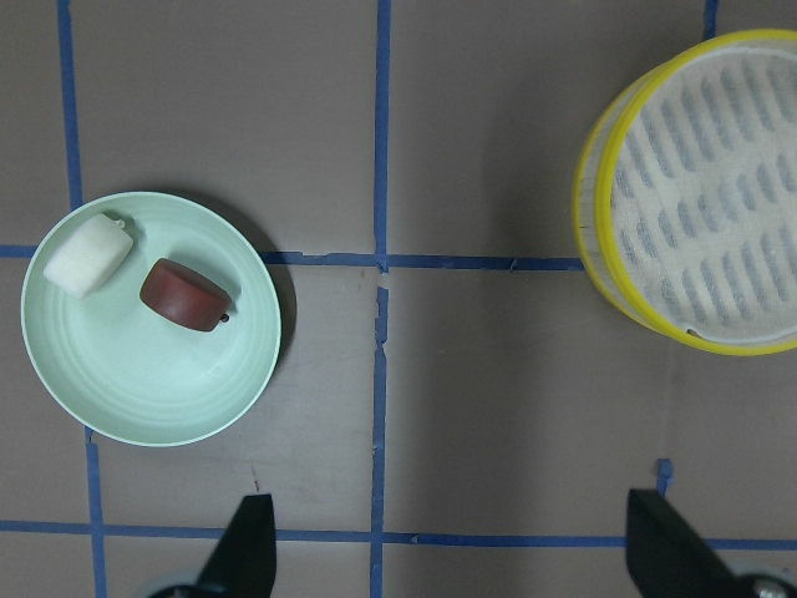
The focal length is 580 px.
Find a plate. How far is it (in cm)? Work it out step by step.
Location: (148, 399)
Edge pixels: (21, 319), (280, 319)
Size in the image = 280 - 21 = 259 px
Physical size ≈ 20.1 cm
Depth = focal length · physical size / size in the image = 580 · 20.1 / 259 = 45.0 cm
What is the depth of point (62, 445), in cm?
49.2
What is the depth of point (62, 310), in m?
0.46
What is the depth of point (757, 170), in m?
0.43
